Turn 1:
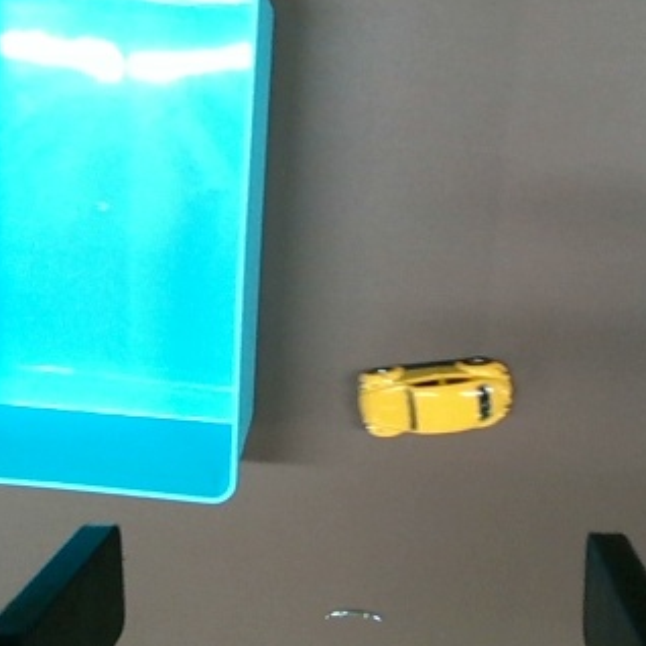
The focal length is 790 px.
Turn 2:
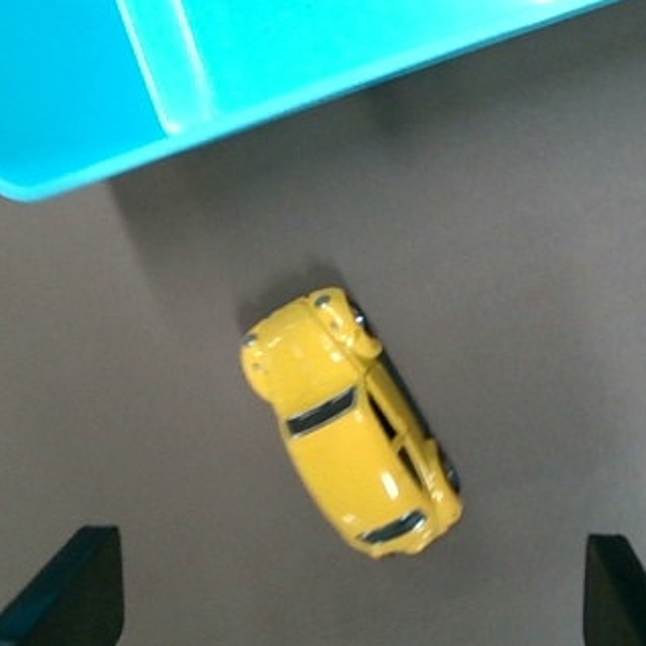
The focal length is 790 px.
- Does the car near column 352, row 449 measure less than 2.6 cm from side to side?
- no
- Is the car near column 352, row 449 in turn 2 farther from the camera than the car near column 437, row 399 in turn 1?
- no
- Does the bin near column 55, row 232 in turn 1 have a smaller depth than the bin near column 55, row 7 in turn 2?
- no
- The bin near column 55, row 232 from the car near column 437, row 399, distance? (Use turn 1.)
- 29.1 cm
